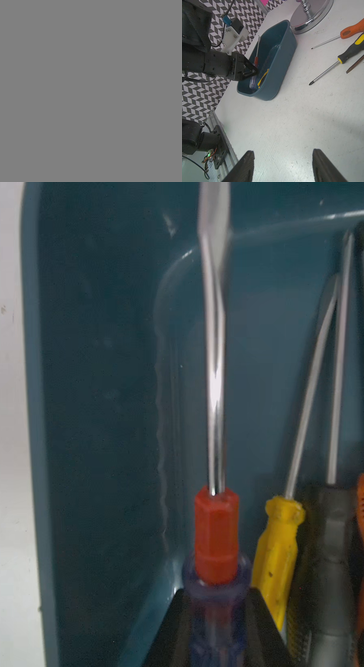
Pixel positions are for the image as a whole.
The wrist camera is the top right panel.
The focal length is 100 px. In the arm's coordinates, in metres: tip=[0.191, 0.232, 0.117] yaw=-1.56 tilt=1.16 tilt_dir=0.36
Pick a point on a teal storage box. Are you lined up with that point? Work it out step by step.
Teal storage box: at (282, 52)
Going straight down, the gripper lands at: (317, 158)
Offset right in the image: about -0.026 m
Offset up in the image: about 0.226 m
Image right, in the arm's axes = (cos(yaw), sin(yaw)) = (cos(-1.56), sin(-1.56)) = (0.011, -1.000)
Image up, in the arm's axes = (-sin(yaw), cos(yaw)) = (1.000, 0.011)
Move = offset right * image right + offset up * image up = -0.026 * (0.011, -1.000) + 0.226 * (1.000, 0.011) = (0.226, 0.028) m
Target = tip + move = (0.191, 0.232) + (0.226, 0.028) = (0.417, 0.260) m
Distance to move = sqrt(0.226^2 + 0.028^2) = 0.228 m
Lined up (within 0.02 m)? 0.228 >= 0.02, so no
